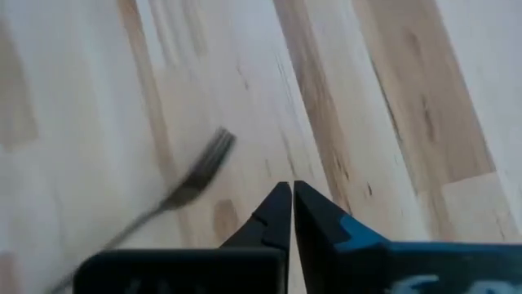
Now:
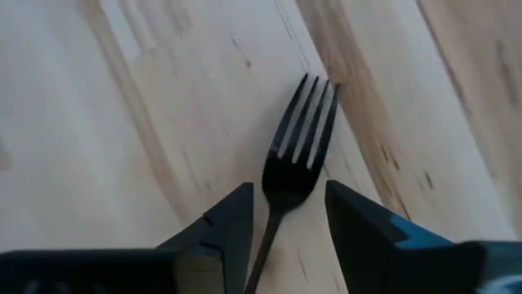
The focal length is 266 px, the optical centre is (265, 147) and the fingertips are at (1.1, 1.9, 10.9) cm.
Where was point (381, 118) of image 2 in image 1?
[339, 137]
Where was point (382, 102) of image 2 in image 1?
[341, 126]
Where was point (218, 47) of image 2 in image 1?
[226, 71]
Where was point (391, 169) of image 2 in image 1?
[342, 177]
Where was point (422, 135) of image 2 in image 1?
[368, 154]
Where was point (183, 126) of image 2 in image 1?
[187, 126]
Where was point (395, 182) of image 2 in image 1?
[345, 188]
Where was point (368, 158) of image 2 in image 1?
[326, 167]
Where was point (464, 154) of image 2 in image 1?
[397, 172]
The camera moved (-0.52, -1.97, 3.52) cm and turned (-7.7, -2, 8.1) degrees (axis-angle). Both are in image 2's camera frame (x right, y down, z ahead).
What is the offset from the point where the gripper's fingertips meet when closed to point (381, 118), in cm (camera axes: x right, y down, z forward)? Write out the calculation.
In image 1: (339, 137)
Lens distortion: small
Without the rotation = (339, 137) rotated by (7.7, 2, -8.1) degrees = (346, 89)
Parallax in x = 346 - 381 = -35 px
Pixels from centre = 346 - 265 = 81 px
Depth = (focal length · move right - pixels from centre · move ahead) / parallax = (266 · (-0.52) - 81 · 3.52) / (-35) = (-138.32 - 285.12) / (-35) = -423.44 / (-35) = 12.1 cm
Right of the camera = (x - centre x) · depth / focal length = (381 - 265) · 12.1 / 266 = 5.3 cm
Down from the camera = (y - centre y) · depth / focal length = (118 - 147) · 12.1 / 266 = -1.3 cm
From the fingertips = (right, down, depth) - fingertips = (5.3, -1.3, 12.1) - (1.1, 1.9, 10.9) = (4.2, -3.2, 1.2) cm
Would closing now pinch that exact spot? no
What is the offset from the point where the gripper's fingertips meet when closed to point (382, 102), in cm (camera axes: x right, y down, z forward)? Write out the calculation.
In image 1: (341, 126)
Lens distortion: small
Without the rotation = (341, 126) rotated by (7.7, 2, -8.1) degrees = (347, 77)
Parallax in x = 347 - 382 = -35 px
Pixels from centre = 347 - 265 = 82 px
Depth = (focal length · move right - pixels from centre · move ahead) / parallax = (266 · (-0.52) - 82 · 3.52) / (-35) = (-138.32 - 288.64) / (-35) = -426.96 / (-35) = 12.2 cm
Right of the camera = (x - centre x) · depth / focal length = (382 - 265) · 12.2 / 266 = 5.4 cm
Down from the camera = (y - centre y) · depth / focal length = (102 - 147) · 12.2 / 266 = -2.1 cm
From the fingertips = (right, down, depth) - fingertips = (5.4, -2.1, 12.2) - (1.1, 1.9, 10.9) = (4.3, -4.0, 1.3) cm
Would closing now pinch that exact spot? no
